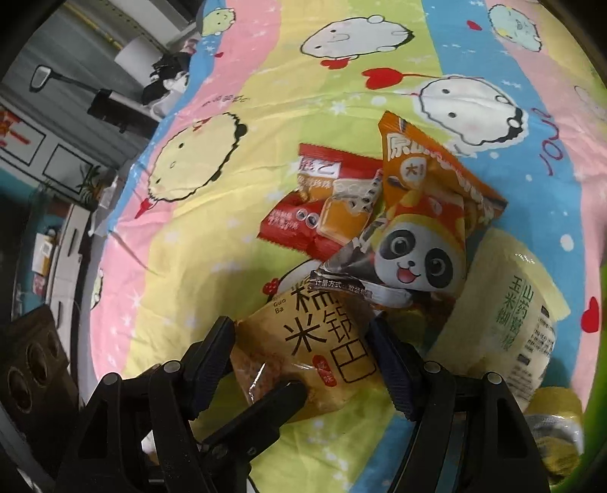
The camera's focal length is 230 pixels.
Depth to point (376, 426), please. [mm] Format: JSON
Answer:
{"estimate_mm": 95}
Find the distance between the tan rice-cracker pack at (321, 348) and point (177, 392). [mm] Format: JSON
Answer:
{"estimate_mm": 61}
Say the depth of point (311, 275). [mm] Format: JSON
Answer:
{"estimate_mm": 102}
